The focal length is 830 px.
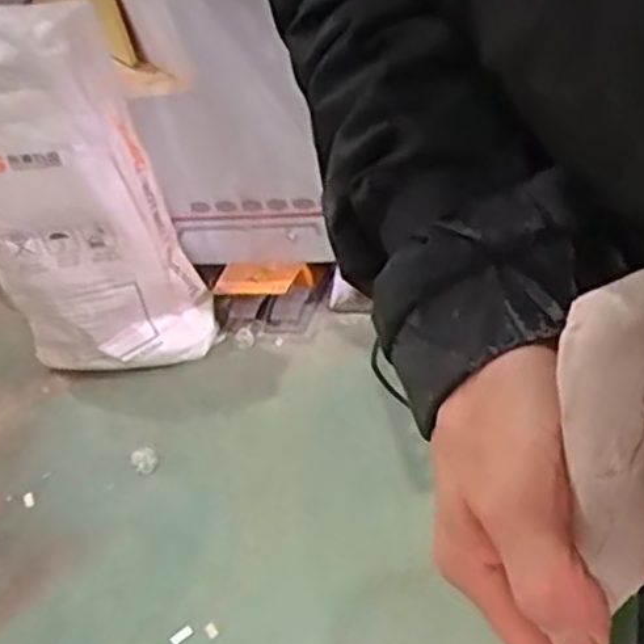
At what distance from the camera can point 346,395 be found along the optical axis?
1.641 m

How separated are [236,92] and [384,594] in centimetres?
98.9

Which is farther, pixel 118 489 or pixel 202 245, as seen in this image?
pixel 202 245

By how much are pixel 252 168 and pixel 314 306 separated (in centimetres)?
32.0

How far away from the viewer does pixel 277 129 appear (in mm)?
1684

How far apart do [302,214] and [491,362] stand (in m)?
1.541

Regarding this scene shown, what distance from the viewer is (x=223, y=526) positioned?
1449mm

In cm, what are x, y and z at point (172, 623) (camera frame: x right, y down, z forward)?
(-22.4, 46.8, 131.9)

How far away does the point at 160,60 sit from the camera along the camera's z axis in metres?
1.789

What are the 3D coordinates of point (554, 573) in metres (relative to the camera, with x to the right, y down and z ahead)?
(0.067, 0.073, 0.229)

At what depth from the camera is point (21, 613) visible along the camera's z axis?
4.524 ft

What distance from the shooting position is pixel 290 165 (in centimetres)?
172.8

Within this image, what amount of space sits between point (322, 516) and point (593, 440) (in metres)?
1.235

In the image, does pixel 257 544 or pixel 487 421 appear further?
pixel 257 544

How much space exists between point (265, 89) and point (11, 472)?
860 millimetres

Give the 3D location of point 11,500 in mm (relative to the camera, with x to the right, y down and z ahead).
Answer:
(-548, 324, 1593)

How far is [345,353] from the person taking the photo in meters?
1.748

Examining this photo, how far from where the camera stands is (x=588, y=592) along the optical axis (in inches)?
9.09

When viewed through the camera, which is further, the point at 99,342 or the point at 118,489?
the point at 99,342

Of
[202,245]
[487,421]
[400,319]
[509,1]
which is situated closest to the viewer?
[509,1]

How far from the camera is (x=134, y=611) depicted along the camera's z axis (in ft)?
4.405

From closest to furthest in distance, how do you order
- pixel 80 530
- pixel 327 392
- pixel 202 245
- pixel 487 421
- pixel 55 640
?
pixel 487 421
pixel 55 640
pixel 80 530
pixel 327 392
pixel 202 245
